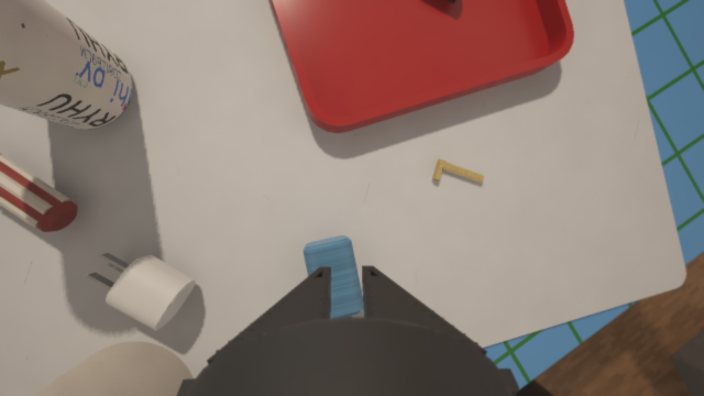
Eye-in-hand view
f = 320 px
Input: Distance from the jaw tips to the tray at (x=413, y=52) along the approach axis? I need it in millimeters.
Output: I'd say 148 millimeters.
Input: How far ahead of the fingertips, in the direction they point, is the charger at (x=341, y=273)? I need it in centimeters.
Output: Something like 4.6 centimeters.
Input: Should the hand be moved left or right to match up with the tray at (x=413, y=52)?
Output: Pretty sure it's right.
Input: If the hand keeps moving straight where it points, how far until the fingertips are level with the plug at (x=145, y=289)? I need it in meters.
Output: 0.033 meters or so.
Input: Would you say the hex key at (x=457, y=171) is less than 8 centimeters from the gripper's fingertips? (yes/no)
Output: no
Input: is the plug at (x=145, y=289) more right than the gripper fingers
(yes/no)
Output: no
